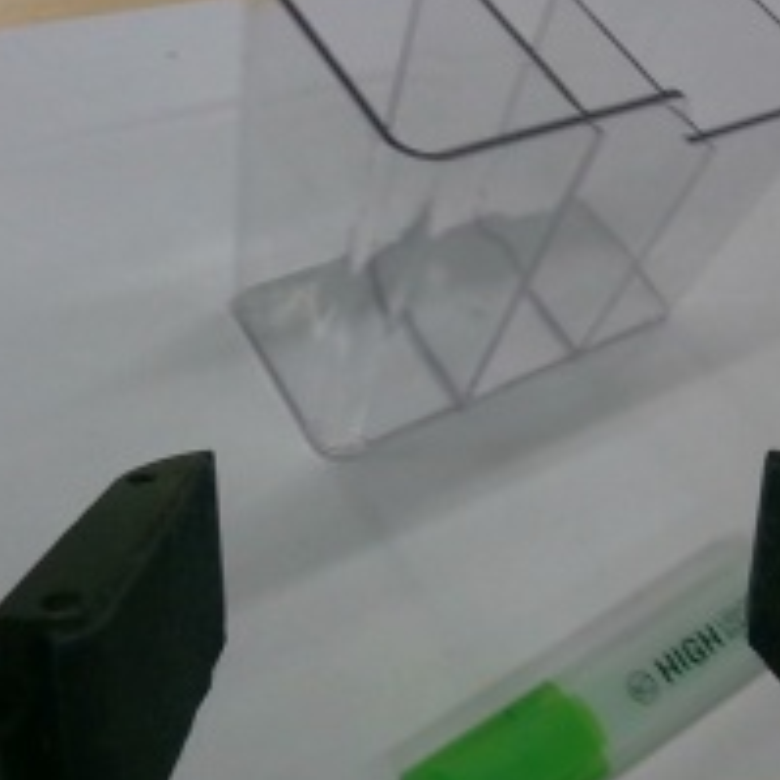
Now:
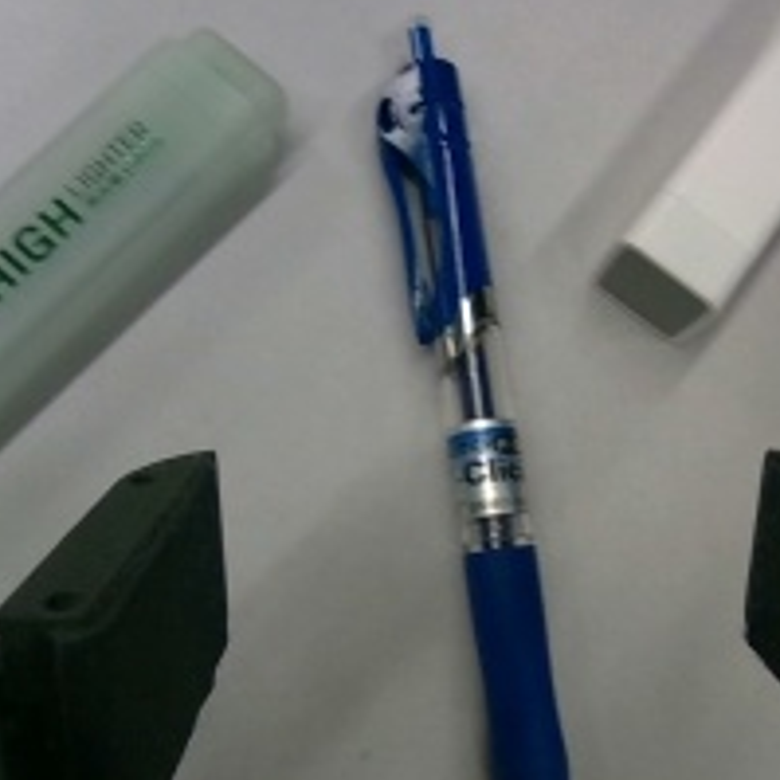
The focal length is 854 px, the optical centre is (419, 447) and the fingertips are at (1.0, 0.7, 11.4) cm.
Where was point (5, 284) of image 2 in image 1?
[675, 672]
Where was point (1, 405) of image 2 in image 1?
[649, 747]
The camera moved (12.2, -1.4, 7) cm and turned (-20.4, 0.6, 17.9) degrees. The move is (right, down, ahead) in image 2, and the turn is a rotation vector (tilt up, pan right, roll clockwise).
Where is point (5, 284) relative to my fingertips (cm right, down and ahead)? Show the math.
Match in image 1: (675, 672)
Lens distortion: small
Corrected for the turn = (675, 672) rotated by (20.4, -0.6, -17.9) degrees = (671, 281)
Disparity in x = 671 - 5 = 666 px
Pixels from centre = 671 - 419 = 252 px
Depth = (focal length × move right - pixels from centre × move ahead) / disparity = (854 × 12.2 - 252 × 7) / 666 = (10418.8 - 1764) / 666 = 8654.8 / 666 = 13.0 cm
Right of the camera = (x - centre x) × depth / focal length = (5 - 419) × 13.0 / 854 = -6.3 cm
Down from the camera = (y - centre y) × depth / focal length = (284 - 447) × 13.0 / 854 = -2.5 cm
From the fingertips = (right, down, depth) - fingertips = (-6.3, -2.5, 13.0) - (1.0, 0.7, 11.4) = (-7.3, -3.2, 1.6) cm
If I closed now, would that point be between the fingertips? no
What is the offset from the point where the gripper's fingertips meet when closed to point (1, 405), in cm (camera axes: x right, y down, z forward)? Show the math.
Match in image 1: (649, 747)
Lens distortion: small
Corrected for the turn = (649, 747) rotated by (20.4, -0.6, -17.9) degrees = (661, 357)
Disparity in x = 661 - 1 = 660 px
Pixels from centre = 661 - 419 = 242 px
Depth = (focal length × move right - pixels from centre × move ahead) / disparity = (854 × 12.2 - 242 × 7) / 660 = (10418.8 - 1694) / 660 = 8724.8 / 660 = 13.2 cm
Right of the camera = (x - centre x) × depth / focal length = (1 - 419) × 13.2 / 854 = -6.5 cm
Down from the camera = (y - centre y) × depth / focal length = (405 - 447) × 13.2 / 854 = -0.6 cm
From the fingertips = (right, down, depth) - fingertips = (-6.5, -0.6, 13.2) - (1.0, 0.7, 11.4) = (-7.5, -1.3, 1.8) cm
If I closed now, would that point be between the fingertips? no
